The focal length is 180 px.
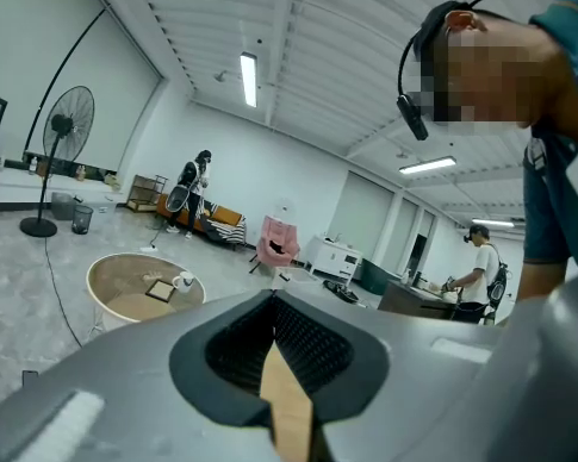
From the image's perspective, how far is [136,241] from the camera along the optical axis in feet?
6.26

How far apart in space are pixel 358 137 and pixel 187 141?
12.475 ft

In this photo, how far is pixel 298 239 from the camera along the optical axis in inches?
167.70

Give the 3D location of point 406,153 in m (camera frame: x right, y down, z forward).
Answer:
(2.239, -1.400, 2.845)

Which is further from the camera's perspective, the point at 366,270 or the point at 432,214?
the point at 432,214

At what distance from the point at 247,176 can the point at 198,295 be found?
11.089ft

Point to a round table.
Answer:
[107,280]

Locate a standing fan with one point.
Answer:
(64, 125)

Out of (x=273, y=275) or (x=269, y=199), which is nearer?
(x=273, y=275)

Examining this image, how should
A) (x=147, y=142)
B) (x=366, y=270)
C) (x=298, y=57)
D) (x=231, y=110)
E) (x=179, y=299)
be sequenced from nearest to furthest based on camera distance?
(x=179, y=299)
(x=298, y=57)
(x=147, y=142)
(x=231, y=110)
(x=366, y=270)

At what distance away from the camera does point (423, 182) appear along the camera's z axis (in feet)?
12.57

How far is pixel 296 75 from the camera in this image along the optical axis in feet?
6.61

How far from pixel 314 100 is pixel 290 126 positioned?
121.8 centimetres

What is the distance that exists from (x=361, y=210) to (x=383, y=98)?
9.762 feet

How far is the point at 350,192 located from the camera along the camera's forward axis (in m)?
4.40

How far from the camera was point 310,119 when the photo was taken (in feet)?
10.28

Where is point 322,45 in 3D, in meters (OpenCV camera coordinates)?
(0.416, -2.060, 1.385)

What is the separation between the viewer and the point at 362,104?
2183 mm

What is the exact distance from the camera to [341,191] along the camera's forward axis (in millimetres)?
4277
